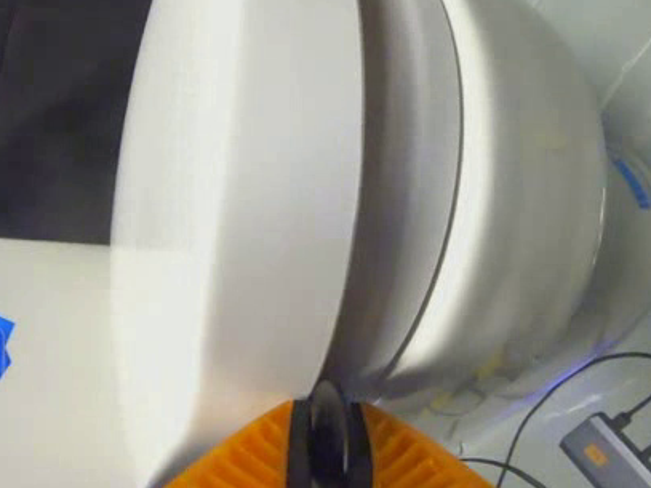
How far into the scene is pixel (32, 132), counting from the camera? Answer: 798 mm
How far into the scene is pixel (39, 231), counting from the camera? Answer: 1010 mm
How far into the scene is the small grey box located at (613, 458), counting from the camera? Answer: 423 mm
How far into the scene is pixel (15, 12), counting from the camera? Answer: 604 mm
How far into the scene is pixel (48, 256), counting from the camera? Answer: 509 mm
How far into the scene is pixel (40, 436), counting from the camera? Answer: 382 mm
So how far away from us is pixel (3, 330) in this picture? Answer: 430 mm
